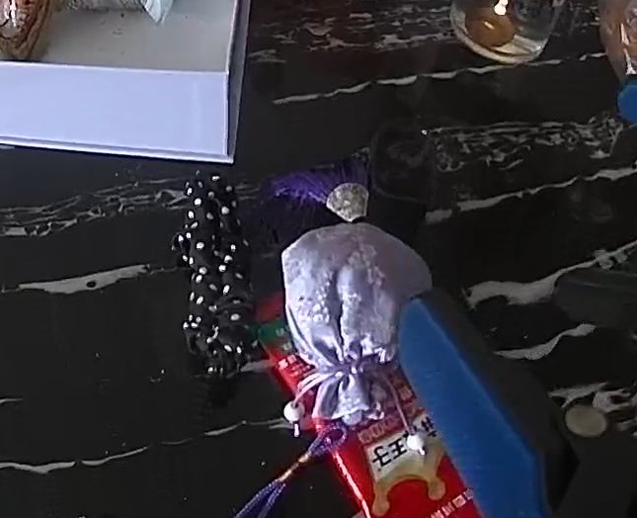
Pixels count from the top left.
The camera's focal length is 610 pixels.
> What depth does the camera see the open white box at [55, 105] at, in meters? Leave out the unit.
0.320
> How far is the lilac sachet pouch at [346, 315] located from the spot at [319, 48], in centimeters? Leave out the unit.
25.1
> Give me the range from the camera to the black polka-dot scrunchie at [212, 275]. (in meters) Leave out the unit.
0.294
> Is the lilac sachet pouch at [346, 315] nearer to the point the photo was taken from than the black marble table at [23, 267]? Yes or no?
yes
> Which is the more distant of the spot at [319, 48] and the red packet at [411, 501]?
spot at [319, 48]
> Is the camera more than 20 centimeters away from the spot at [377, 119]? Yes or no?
yes
